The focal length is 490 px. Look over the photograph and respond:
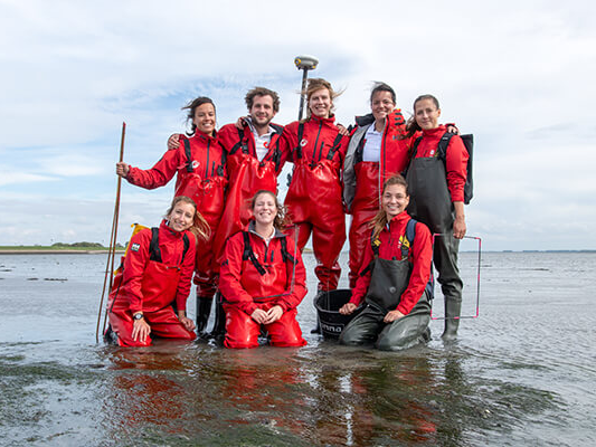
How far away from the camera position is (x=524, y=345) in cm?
522

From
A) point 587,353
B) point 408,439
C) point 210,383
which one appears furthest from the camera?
point 587,353

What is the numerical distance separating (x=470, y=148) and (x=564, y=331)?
9.28ft

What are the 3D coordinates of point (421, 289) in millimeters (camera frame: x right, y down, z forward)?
(1184, 640, 4773)

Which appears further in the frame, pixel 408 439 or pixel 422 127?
pixel 422 127

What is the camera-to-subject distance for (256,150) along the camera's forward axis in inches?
222

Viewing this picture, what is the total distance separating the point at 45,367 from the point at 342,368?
2357 mm

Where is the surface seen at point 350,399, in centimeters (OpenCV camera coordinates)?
(33, 110, 310)

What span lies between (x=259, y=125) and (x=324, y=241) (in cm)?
154

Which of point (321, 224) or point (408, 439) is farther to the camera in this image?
point (321, 224)

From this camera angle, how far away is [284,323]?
4994 mm

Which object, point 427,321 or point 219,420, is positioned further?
point 427,321

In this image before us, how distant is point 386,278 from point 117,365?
8.55ft

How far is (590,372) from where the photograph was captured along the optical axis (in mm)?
4068

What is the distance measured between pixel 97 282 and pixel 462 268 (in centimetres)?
2805

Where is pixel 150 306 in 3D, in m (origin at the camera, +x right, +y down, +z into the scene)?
(-1.57, 0.89, 5.23)

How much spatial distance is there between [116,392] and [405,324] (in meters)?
2.77

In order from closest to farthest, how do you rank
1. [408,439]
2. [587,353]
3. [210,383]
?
[408,439] < [210,383] < [587,353]

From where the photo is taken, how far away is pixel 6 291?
1122 centimetres

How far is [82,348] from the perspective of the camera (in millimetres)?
4795

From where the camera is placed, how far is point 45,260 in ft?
138

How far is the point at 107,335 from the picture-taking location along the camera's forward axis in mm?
5188

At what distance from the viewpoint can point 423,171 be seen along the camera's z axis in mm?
5217
